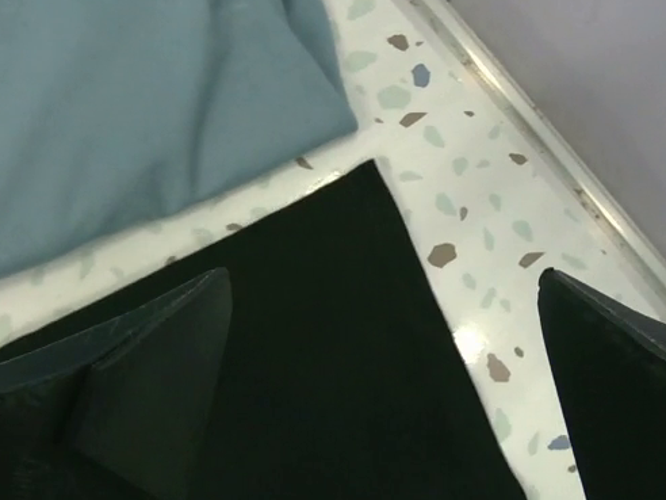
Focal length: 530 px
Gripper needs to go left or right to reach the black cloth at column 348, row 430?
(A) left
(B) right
(A) left
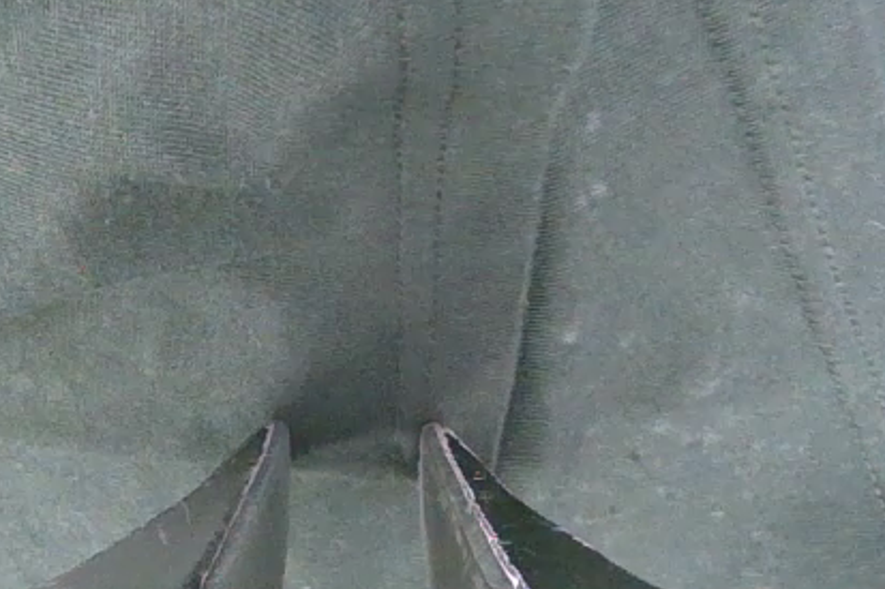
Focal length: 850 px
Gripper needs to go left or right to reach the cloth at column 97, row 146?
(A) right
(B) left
(B) left
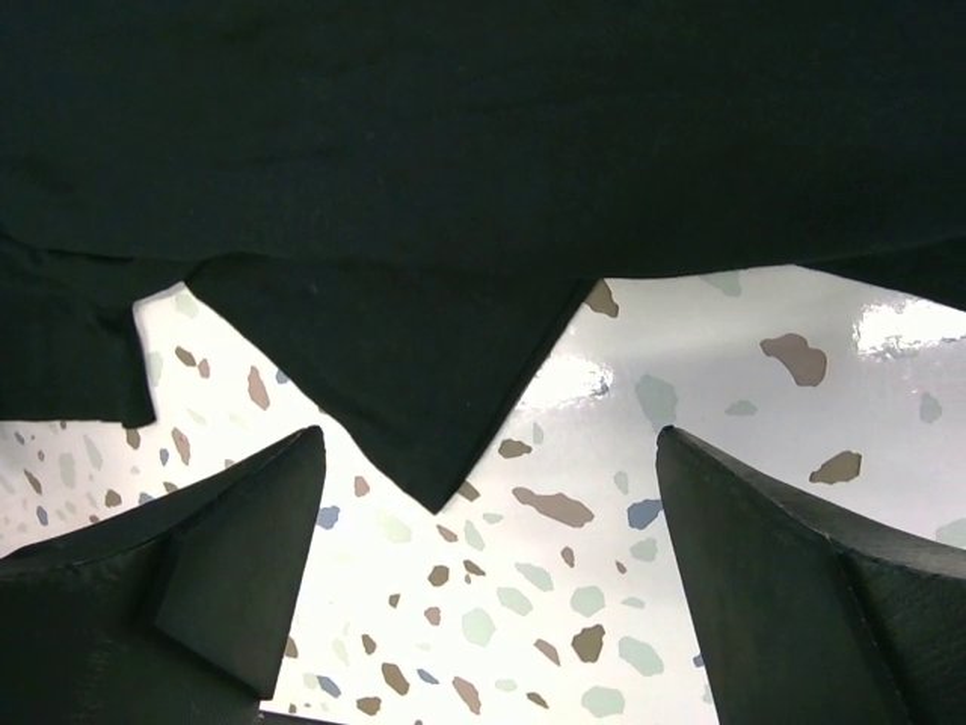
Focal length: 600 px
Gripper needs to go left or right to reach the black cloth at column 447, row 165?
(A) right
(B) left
(B) left
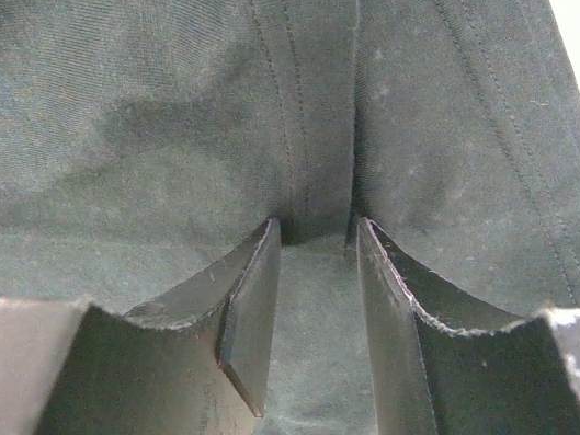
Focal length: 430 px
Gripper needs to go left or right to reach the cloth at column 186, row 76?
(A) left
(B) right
(A) left
